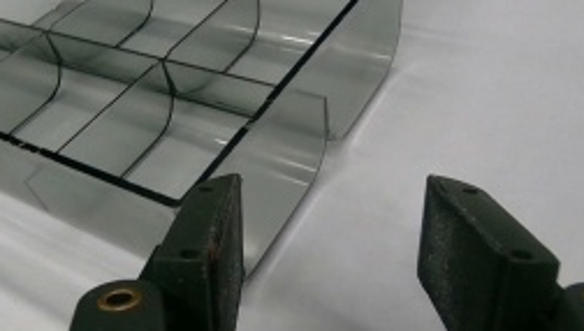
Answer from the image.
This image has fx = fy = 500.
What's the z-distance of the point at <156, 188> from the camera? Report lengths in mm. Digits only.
161
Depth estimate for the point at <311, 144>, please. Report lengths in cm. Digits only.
14.6
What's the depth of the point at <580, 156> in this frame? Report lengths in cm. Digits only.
15.3
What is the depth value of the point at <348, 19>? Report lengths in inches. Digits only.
5.5
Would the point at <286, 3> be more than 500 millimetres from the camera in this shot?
No.
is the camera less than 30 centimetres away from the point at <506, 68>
Yes.
